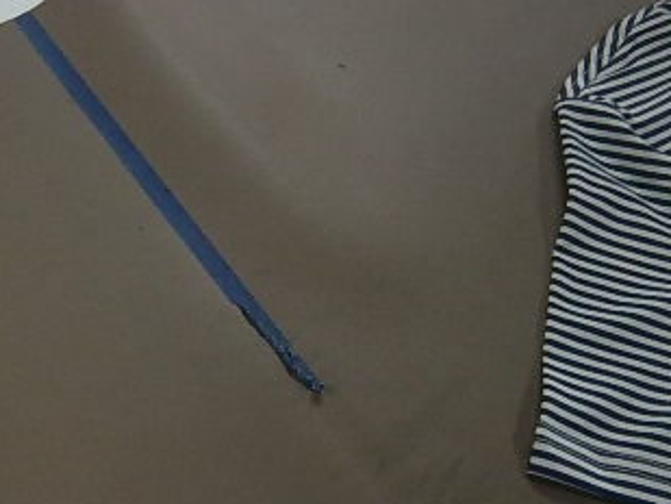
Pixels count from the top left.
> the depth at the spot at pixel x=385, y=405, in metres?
about 0.430 metres
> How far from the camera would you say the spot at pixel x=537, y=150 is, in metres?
about 0.513 metres
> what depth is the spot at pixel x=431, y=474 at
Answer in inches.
about 16.4 inches
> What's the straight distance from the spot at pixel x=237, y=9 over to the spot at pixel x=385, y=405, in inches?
about 9.1 inches
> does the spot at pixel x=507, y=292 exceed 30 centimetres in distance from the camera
yes
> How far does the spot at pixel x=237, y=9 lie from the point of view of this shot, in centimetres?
about 53.4 centimetres
